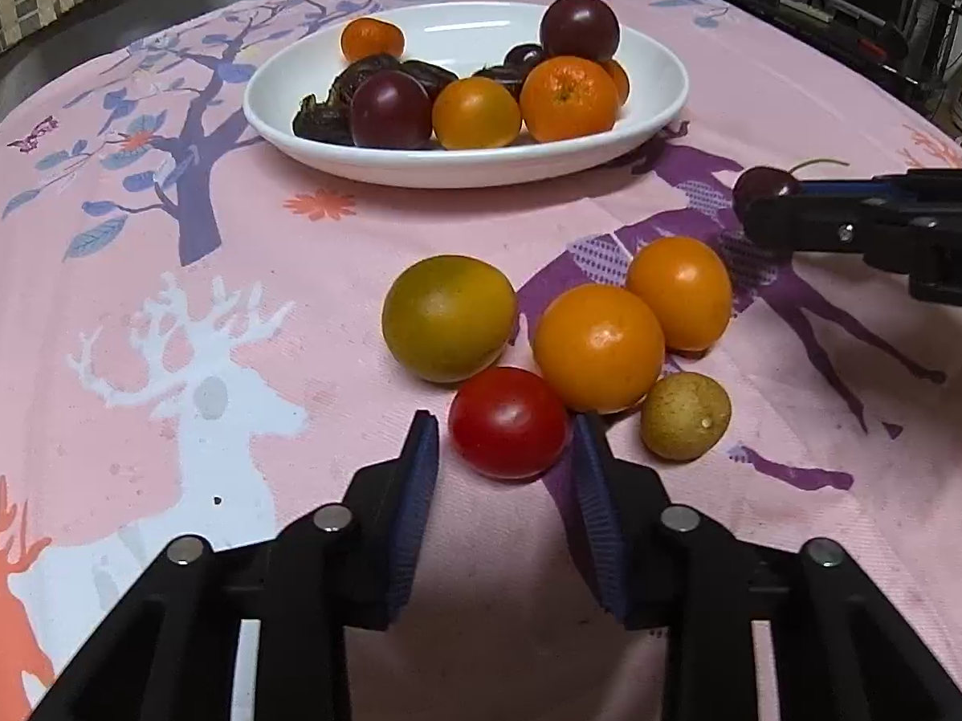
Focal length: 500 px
> Moving straight from the camera at a steady speed, which of the dark fruit near (580, 24) or the yellow-green fruit near (450, 307) would be reached later?
the dark fruit
> If you scatter-plot the objects' pixel coordinates on matplotlib's default y-up axes without inverting them, which of the yellow-green fruit near (450, 307) or the dark fruit near (580, 24) is plotted higher?
the yellow-green fruit
> By the rule that equal-sized things look smaller with distance, which of two equal-sized objects at these positions would seem smallest, the dark fruit near (580, 24) or the yellow-green fruit near (450, 307)?
the dark fruit
